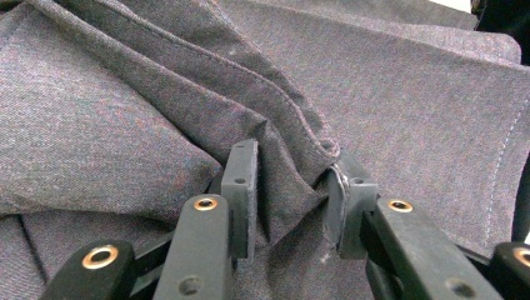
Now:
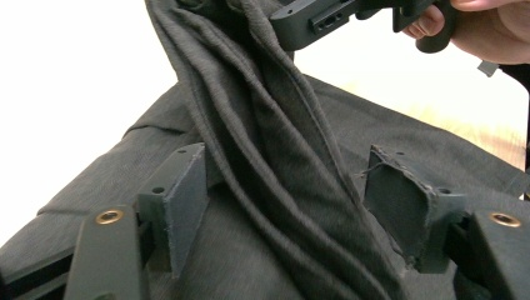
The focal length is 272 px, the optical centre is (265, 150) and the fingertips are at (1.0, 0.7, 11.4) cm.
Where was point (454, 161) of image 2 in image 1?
[395, 17]
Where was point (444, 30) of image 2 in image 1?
out of view
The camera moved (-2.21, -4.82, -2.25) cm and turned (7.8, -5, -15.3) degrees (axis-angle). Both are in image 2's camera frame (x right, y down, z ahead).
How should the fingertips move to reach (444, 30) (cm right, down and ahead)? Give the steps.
Match in image 1: out of view, so can't triangulate
Depth ≈ 17.4 cm
Right of the camera ≈ 11.6 cm
Down from the camera ≈ -7.7 cm
Offset = (right, down, depth) − fingertips = (11.6, -7.7, 17.4) − (1.0, 0.7, 11.4) = (10.6, -8.4, 6.0) cm
Between the fingers? no
